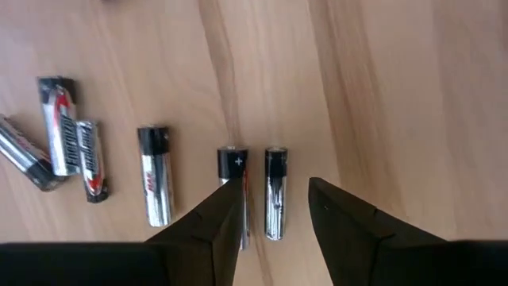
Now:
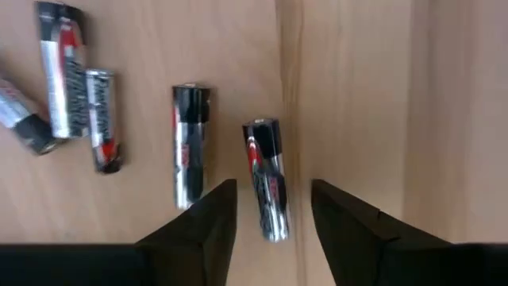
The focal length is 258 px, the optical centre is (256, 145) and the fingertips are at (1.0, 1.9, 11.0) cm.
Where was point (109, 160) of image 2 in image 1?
[98, 191]
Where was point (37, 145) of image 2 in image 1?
[42, 183]
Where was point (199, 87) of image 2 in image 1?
[157, 127]
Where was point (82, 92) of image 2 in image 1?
[74, 139]
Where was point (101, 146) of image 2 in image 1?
[91, 180]
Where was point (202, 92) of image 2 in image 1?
[160, 130]
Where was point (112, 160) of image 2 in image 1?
[100, 190]
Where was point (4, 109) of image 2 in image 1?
[20, 158]
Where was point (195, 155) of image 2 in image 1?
[158, 181]
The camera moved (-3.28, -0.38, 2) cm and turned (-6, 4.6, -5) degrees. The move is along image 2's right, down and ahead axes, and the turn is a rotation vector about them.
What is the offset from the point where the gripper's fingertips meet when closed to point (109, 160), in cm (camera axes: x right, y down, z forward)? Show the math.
Match in image 1: (98, 191)
Lens distortion: small
Corrected for the turn = (98, 191) rotated by (6, -4.6, 5) degrees = (67, 150)
Parallax in x = 67 − 109 = -42 px
Pixels from centre = 67 − 256 = -189 px
Depth = (focal length × move right − pixels from centre × move ahead) ÷ parallax = (258 × (-3.28) − (-189) × 2) ÷ (-42) = (-846.24 − (-378)) ÷ (-42) = -468.24 ÷ (-42) = 11.1 cm
Right of the camera = (x − centre x) × depth ÷ focal length = (109 − 256) × 11.1 ÷ 258 = -6.3 cm
Down from the camera = (y − centre y) × depth ÷ focal length = (160 − 145) × 11.1 ÷ 258 = 0.6 cm
Offset = (right, down, depth) − fingertips = (-6.3, 0.6, 11.1) − (1.0, 1.9, 11.0) = (-7.3, -1.3, 0.1) cm
If I closed now, would that point be between the fingertips? no
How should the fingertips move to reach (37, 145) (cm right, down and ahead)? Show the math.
Match in image 1: (42, 183)
Lens distortion: small
Corrected for the turn = (42, 183) rotated by (6, -4.6, 5) degrees = (5, 137)
Parallax in x = 5 − 37 = -32 px
Pixels from centre = 5 − 256 = -251 px
Depth = (focal length × move right − pixels from centre × move ahead) ÷ parallax = (258 × (-3.28) − (-251) × 2) ÷ (-32) = (-846.24 − (-502)) ÷ (-32) = -344.24 ÷ (-32) = 10.8 cm
Right of the camera = (x − centre x) × depth ÷ focal length = (37 − 256) × 10.8 ÷ 258 = -9.2 cm
Down from the camera = (y − centre y) × depth ÷ focal length = (145 − 145) × 10.8 ÷ 258 = 0.0 cm
Offset = (right, down, depth) − fingertips = (-9.2, 0.0, 10.8) − (1.0, 1.9, 11.0) = (-10.2, -1.9, -0.2) cm
If I closed now, would that point be between the fingertips? no
